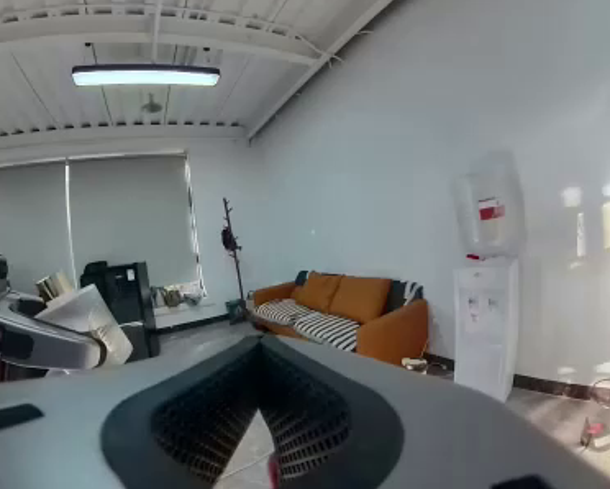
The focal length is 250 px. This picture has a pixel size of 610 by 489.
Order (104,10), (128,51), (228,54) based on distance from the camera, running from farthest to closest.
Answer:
(228,54) > (128,51) > (104,10)

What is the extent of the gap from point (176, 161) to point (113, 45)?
2.00 m

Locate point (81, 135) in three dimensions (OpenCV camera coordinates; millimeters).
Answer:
(-2896, -1398, 2241)

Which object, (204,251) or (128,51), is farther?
(204,251)

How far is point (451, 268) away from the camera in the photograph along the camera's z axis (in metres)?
1.62

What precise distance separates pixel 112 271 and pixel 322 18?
9.975 feet

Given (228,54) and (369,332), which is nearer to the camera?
(369,332)

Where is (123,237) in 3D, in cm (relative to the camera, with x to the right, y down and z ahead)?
(-241.2, -5.6, 277.8)

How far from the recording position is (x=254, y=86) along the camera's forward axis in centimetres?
249.4

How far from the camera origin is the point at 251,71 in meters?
2.19

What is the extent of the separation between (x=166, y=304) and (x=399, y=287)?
2.84 m

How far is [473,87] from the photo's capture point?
1234 mm

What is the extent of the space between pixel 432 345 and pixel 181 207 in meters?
3.35

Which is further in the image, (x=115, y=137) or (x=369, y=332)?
(x=115, y=137)

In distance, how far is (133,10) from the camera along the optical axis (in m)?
1.03

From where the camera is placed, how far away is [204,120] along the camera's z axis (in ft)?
10.04

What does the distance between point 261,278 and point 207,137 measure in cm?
231.3

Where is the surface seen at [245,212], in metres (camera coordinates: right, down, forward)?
(-0.895, -0.478, 3.610)

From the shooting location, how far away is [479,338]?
1.23 meters

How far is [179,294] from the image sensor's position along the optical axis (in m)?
3.12

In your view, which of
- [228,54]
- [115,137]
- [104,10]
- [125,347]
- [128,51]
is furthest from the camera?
[115,137]

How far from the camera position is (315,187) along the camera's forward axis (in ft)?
8.73

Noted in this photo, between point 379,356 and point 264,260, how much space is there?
249.4 cm
